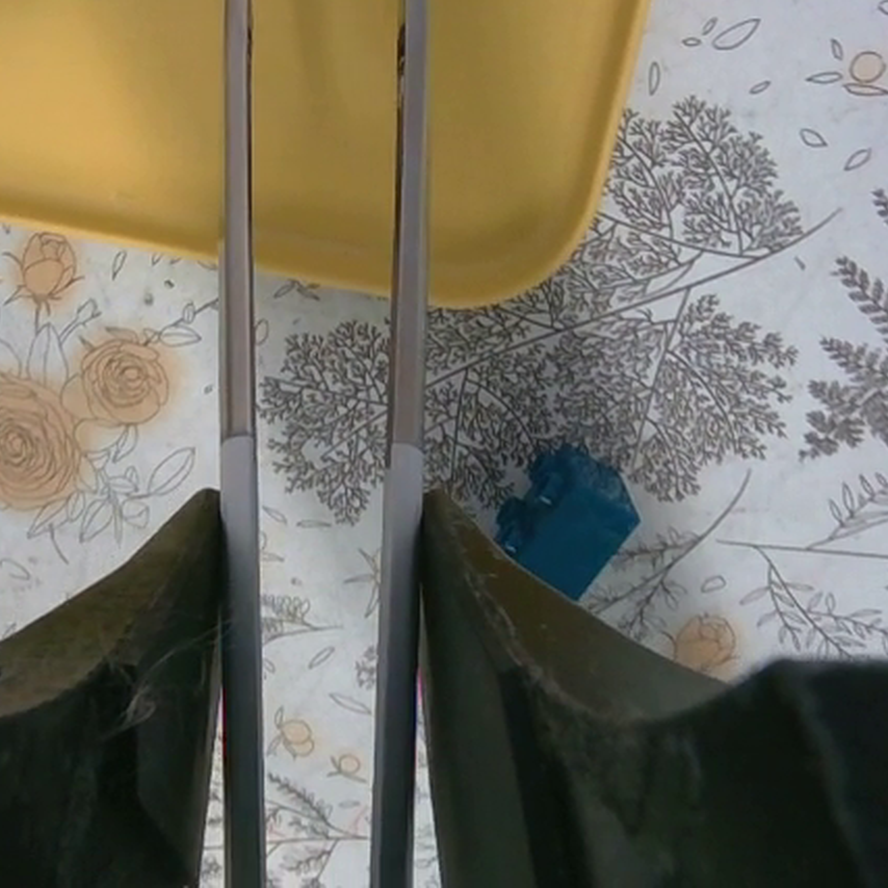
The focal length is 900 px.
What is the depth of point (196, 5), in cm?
23.0
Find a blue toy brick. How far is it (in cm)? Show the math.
Location: (566, 525)
Opposite edges: (529, 491), (615, 550)
Span in the image = √((615 - 529)² + (550 - 491)²) = 104 px
Real span ≈ 2.6 cm
Distance = focal length × real span / span in the image = 900 × 2.6 / 104 = 22.5 cm
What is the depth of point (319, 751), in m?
0.293
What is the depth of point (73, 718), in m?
0.061
